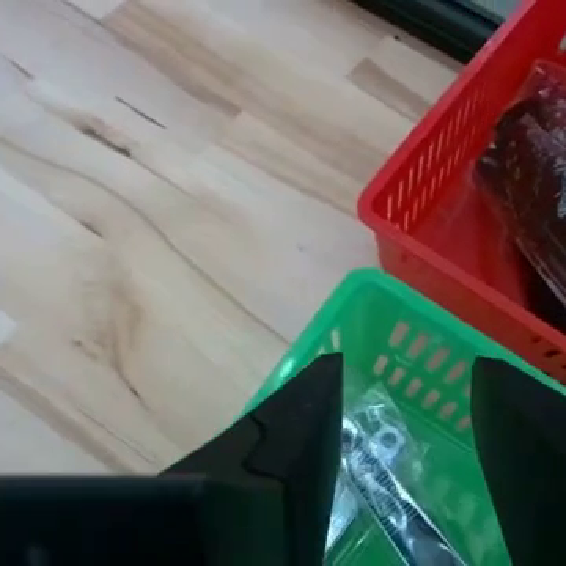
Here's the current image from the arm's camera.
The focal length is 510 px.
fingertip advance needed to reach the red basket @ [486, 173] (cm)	13.4
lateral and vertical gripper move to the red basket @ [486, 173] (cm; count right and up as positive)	(4.6, 2.2)
